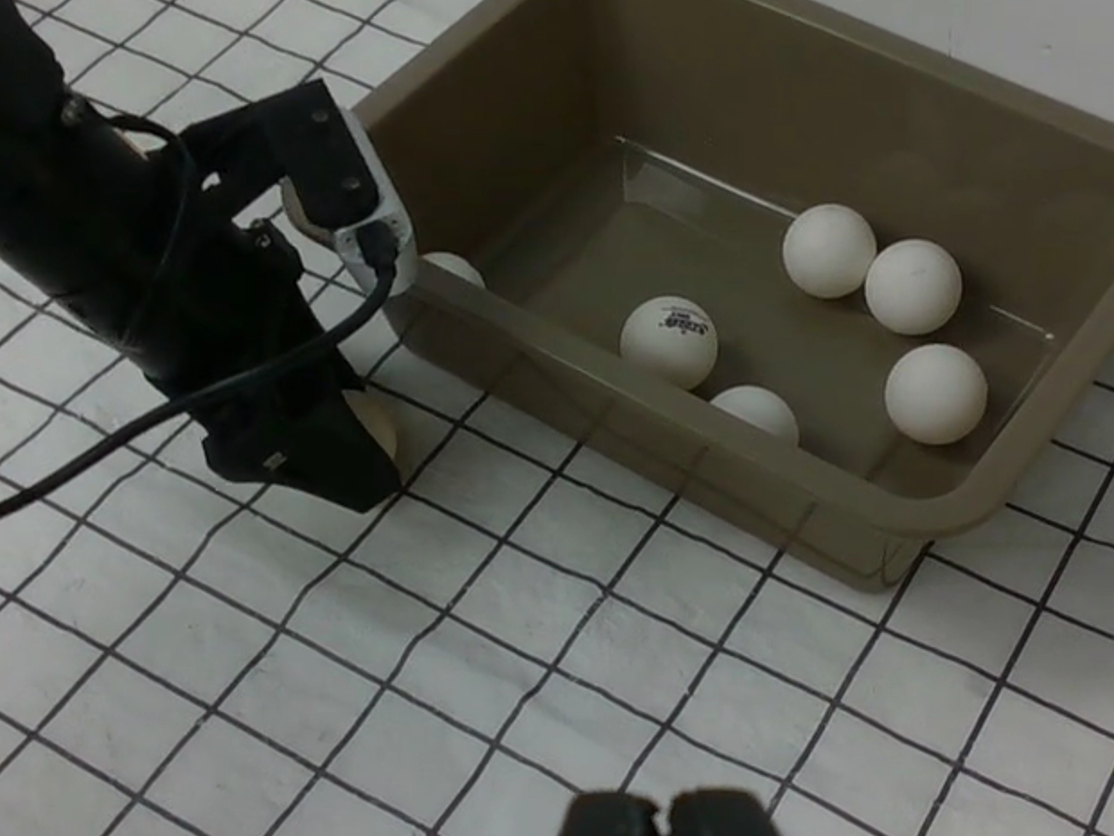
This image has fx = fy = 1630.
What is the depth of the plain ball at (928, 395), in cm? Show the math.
Real size ≈ 3.9 cm
Edge pixels: (886, 395), (987, 395)
Size in pixels = 987 - 886 = 101 px
Depth = focal length · real size / size in pixels = 1630 · 3.9 / 101 = 62.9 cm
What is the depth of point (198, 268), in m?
0.531
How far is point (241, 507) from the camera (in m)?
0.655
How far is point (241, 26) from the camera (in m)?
0.871
